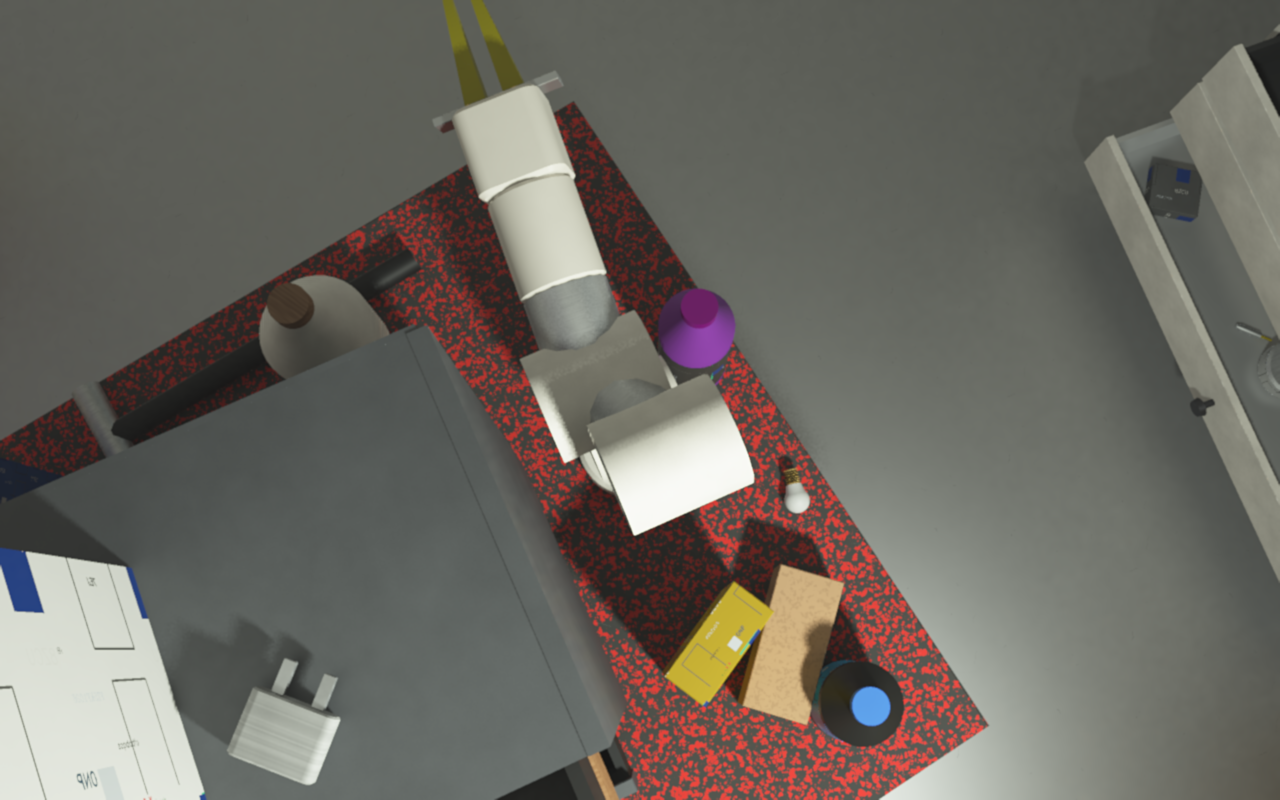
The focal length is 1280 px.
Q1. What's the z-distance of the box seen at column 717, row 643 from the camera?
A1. 1.00 metres.

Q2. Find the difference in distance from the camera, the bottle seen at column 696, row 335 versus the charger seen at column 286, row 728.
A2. 0.41 metres.

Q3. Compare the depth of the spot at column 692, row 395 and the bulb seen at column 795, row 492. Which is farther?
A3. The bulb seen at column 795, row 492.

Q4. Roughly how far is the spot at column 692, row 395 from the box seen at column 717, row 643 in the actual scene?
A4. 0.27 metres.

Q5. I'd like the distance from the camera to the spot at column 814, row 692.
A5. 1.10 metres.

